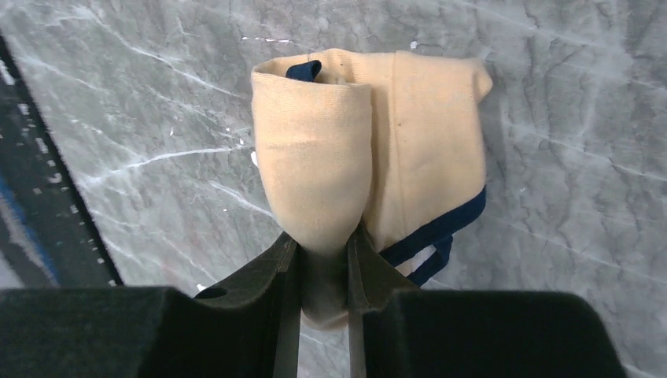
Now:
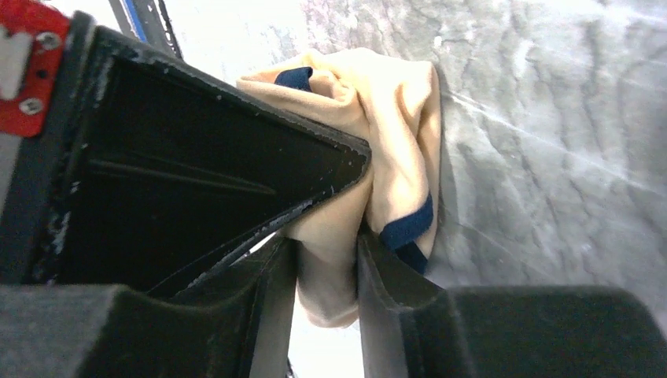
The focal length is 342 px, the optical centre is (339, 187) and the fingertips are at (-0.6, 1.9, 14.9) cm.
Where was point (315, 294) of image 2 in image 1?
[310, 299]
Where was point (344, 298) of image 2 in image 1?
[336, 303]
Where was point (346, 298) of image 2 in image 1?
[337, 302]
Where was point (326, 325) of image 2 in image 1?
[318, 328]
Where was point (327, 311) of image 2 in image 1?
[318, 315]
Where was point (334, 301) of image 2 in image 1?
[326, 305]
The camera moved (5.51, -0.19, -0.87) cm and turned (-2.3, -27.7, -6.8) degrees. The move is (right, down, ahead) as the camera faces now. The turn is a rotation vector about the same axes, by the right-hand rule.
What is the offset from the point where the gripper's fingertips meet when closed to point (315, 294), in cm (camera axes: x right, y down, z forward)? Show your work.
Same point in image 1: (310, 299)
Lens distortion: small
Corrected for the turn = (310, 299) rotated by (2.3, 27.7, 6.8) degrees = (468, 297)
Parallax in x = 468 - 315 = 153 px
Pixels from centre = 468 - 339 = 129 px
Depth = (focal length * move right - pixels from centre * move ahead) / parallax = (342 * 5.51 - 129 * (-0.87)) / 153 = (1884.42 - (-112.23)) / 153 = 1996.65 / 153 = 13.1 cm
Right of the camera = (x - centre x) * depth / focal length = (315 - 339) * 13.1 / 342 = -0.9 cm
Down from the camera = (y - centre y) * depth / focal length = (294 - 187) * 13.1 / 342 = 4.1 cm
From the fingertips = (right, down, depth) - fingertips = (-0.9, 4.1, 13.1) - (-0.6, 1.9, 14.9) = (-0.3, 2.2, -1.8) cm
Would closing now pinch that exact spot? maybe
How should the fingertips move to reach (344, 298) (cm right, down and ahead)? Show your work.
Same point in image 1: (336, 303)
Lens distortion: small
Corrected for the turn = (336, 303) rotated by (2.3, 27.7, 6.8) degrees = (498, 309)
Parallax in x = 498 - 344 = 154 px
Pixels from centre = 498 - 339 = 159 px
Depth = (focal length * move right - pixels from centre * move ahead) / parallax = (342 * 5.51 - 159 * (-0.87)) / 154 = (1884.42 - (-138.33)) / 154 = 2022.75 / 154 = 13.1 cm
Right of the camera = (x - centre x) * depth / focal length = (344 - 339) * 13.1 / 342 = 0.2 cm
Down from the camera = (y - centre y) * depth / focal length = (298 - 187) * 13.1 / 342 = 4.3 cm
From the fingertips = (right, down, depth) - fingertips = (0.2, 4.3, 13.1) - (-0.6, 1.9, 14.9) = (0.8, 2.4, -1.8) cm
Would closing now pinch that exact spot? maybe
